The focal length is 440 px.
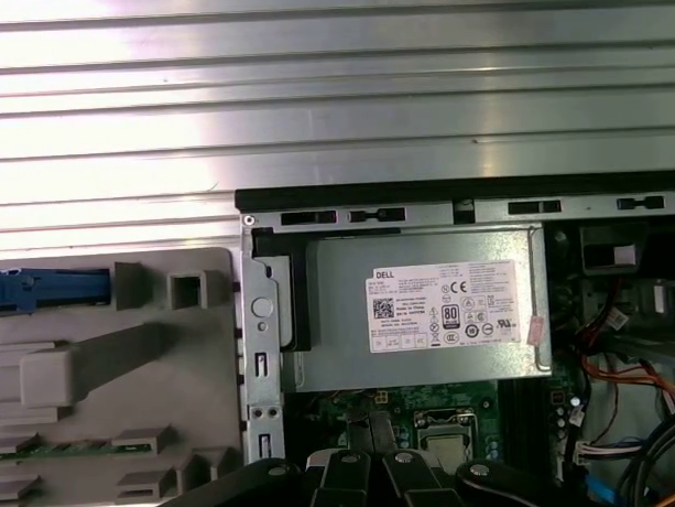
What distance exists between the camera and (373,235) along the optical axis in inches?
8.66

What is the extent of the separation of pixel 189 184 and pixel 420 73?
0.226 m

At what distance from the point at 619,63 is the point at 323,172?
287mm

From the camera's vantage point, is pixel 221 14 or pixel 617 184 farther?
pixel 221 14

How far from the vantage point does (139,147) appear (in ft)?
1.252

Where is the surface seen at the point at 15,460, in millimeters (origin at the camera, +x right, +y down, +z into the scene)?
(-254, 163, 343)

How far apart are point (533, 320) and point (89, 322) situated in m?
0.344

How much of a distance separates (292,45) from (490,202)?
0.860ft

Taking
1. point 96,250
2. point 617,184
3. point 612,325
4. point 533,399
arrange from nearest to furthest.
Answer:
point 617,184
point 612,325
point 533,399
point 96,250

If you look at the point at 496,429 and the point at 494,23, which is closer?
the point at 496,429

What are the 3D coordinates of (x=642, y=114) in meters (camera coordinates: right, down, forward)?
(0.276, -0.126, 0.388)

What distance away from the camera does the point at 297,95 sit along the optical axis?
385mm

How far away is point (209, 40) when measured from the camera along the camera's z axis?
386mm

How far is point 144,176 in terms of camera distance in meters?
0.380

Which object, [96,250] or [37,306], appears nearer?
[37,306]

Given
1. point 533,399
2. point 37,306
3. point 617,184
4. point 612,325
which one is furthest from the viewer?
point 533,399

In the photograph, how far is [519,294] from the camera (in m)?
0.221

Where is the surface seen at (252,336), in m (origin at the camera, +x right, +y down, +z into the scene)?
(-0.040, 0.039, 0.204)

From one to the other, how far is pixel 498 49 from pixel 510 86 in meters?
0.036

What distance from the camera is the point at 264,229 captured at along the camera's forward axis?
211mm

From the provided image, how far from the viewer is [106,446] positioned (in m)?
0.351

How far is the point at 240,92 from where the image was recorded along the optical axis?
1.261 ft

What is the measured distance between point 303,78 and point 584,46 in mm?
256
